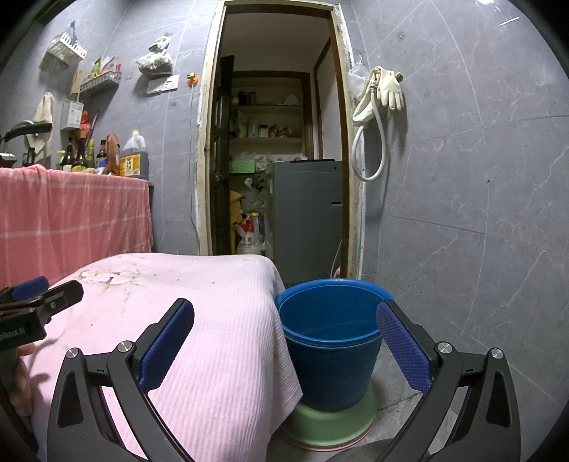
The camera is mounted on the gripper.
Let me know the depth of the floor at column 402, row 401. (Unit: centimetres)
About 40.9 cm
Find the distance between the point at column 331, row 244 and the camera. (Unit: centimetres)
About 139.7 cm
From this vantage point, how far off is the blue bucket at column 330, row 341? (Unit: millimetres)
About 322 mm
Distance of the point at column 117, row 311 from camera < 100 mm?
No
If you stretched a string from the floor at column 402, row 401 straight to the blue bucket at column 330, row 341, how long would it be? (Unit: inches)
About 15.6 in
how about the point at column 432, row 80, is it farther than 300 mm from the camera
Yes
